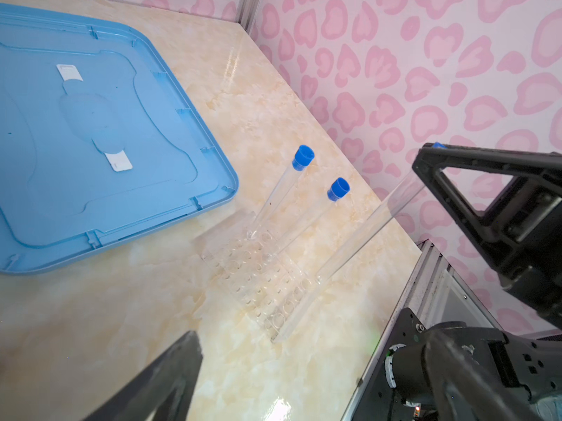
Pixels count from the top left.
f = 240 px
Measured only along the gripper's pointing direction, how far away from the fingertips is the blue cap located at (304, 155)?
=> 0.152 m or so.
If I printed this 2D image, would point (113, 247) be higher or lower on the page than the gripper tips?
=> Point (113, 247) is higher in the 2D image.
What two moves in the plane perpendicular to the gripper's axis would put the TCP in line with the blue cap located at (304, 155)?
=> It's 0.003 m to the left and 0.032 m up.
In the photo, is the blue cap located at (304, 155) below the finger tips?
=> No.
